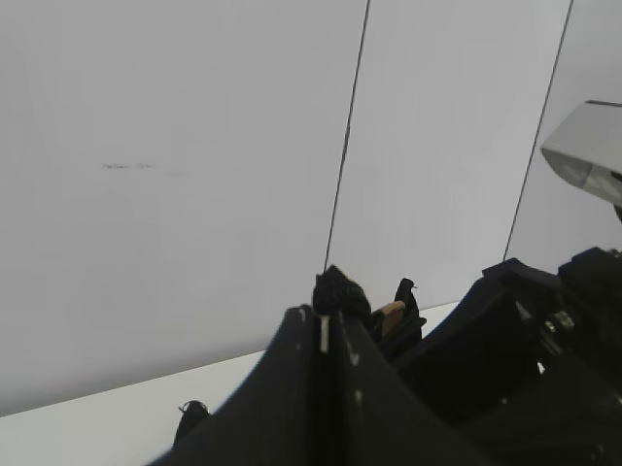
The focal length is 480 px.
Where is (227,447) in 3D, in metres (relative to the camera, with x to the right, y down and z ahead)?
(-0.011, 0.031, 0.064)

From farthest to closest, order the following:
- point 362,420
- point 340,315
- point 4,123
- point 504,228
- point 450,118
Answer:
1. point 504,228
2. point 450,118
3. point 4,123
4. point 340,315
5. point 362,420

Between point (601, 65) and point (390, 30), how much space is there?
364 millimetres

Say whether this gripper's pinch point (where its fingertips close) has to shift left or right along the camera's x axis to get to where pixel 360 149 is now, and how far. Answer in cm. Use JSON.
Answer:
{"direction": "right", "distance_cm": 5.6}

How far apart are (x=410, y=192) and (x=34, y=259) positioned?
0.445 metres

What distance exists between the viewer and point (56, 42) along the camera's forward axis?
36.3cm

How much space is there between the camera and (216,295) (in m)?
0.522

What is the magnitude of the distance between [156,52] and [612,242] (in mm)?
674

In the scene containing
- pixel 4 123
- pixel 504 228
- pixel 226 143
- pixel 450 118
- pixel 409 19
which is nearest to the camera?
pixel 4 123

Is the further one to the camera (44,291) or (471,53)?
(471,53)

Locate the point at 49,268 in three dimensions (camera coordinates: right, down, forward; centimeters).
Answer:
(-22.5, 4.4, 41.4)

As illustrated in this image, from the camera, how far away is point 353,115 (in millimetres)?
547

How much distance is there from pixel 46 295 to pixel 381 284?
0.420 metres

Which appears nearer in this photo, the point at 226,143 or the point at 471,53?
the point at 226,143

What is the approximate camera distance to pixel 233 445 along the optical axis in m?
0.064

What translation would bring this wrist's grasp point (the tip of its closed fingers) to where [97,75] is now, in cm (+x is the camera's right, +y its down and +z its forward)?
(-17.3, -14.9, 26.5)

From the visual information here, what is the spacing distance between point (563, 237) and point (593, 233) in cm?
4.4

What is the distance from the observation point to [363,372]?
8.7 cm

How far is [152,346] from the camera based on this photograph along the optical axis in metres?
0.497

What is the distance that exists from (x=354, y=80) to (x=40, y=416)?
0.447 m

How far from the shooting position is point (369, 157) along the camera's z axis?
0.584m

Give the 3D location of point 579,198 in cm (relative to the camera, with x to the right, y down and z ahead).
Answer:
(40.9, -2.8, 73.4)

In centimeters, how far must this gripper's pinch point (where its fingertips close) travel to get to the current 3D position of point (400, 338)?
16.6

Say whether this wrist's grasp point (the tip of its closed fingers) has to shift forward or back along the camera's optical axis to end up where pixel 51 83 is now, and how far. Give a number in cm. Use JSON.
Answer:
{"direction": "forward", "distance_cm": 25.0}

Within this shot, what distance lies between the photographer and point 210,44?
42.7cm

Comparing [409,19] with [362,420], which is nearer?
[362,420]

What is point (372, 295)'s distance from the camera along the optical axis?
67.4 cm
